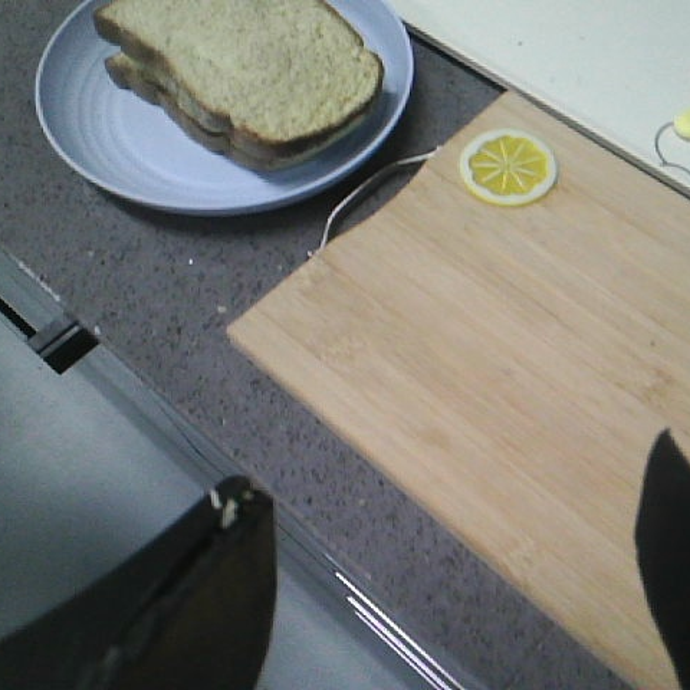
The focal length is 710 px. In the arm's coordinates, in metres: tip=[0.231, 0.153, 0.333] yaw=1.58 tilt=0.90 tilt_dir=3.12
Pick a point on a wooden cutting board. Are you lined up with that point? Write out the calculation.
Wooden cutting board: pixel (503, 355)
Spot straight below the gripper: (436, 673)
Offset right in the picture ~ 0.036 m
Offset up in the picture ~ 0.143 m
Picture right, in the arm's axes = (cos(yaw), sin(yaw)) = (cos(1.58), sin(1.58)) = (-0.009, 1.000)
Picture up, in the arm's axes = (-sin(yaw), cos(yaw)) = (-1.000, -0.009)
Move = offset right * picture right + offset up * picture up = 0.036 * (-0.009, 1.000) + 0.143 * (-1.000, -0.009) = (-0.143, 0.035) m
Target = tip + move = (0.231, 0.153) + (-0.143, 0.035) = (0.088, 0.188) m
Length of the move = sqrt((-0.143)**2 + 0.035**2) = 0.147 m
Lined up (within 0.02 m)? 0.147 >= 0.02, so no
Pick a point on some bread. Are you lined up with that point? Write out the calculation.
Bread: pixel (263, 79)
Spot straight below the gripper: (436, 673)
Offset right in the picture ~ -0.093 m
Offset up in the picture ~ 0.295 m
Picture right, in the arm's axes = (cos(yaw), sin(yaw)) = (cos(1.58), sin(1.58)) = (-0.009, 1.000)
Picture up, in the arm's axes = (-sin(yaw), cos(yaw)) = (-1.000, -0.009)
Move = offset right * picture right + offset up * picture up = -0.093 * (-0.009, 1.000) + 0.295 * (-1.000, -0.009) = (-0.294, -0.096) m
Target = tip + move = (0.231, 0.153) + (-0.294, -0.096) = (-0.063, 0.057) m
Length of the move = sqrt((-0.294)**2 + (-0.096)**2) = 0.309 m
Lined up (within 0.02 m)? 0.309 >= 0.02, so no
